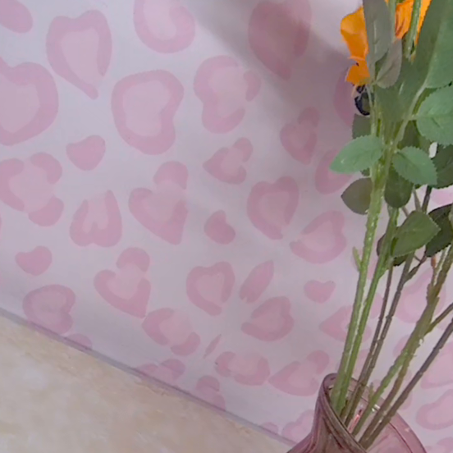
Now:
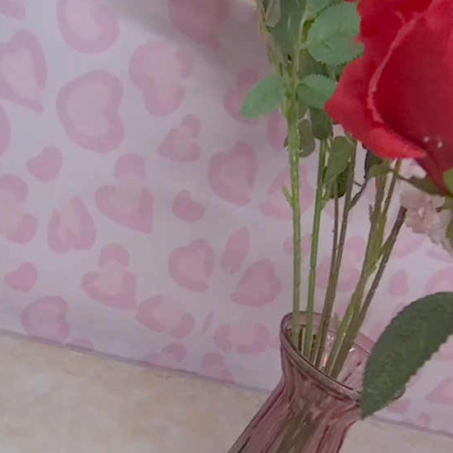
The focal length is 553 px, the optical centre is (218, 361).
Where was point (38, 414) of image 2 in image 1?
[32, 411]
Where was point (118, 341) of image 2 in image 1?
[118, 346]
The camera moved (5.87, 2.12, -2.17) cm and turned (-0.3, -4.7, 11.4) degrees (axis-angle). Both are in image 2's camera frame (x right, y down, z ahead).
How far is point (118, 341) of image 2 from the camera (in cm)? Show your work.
Match in image 1: (118, 346)
Lens distortion: small
Without the rotation = (118, 346) rotated by (0.3, 4.7, -11.4) degrees = (163, 359)
Disparity in x = 163 - 118 = 45 px
Pixels from centre = 163 - 218 = -55 px
Depth = (focal length * move right - pixels from centre * move ahead) / disparity = (553 * 5.87 - (-55) * (-2.17)) / 45 = (3246.11 - 119.35) / 45 = 3126.76 / 45 = 69.5 cm
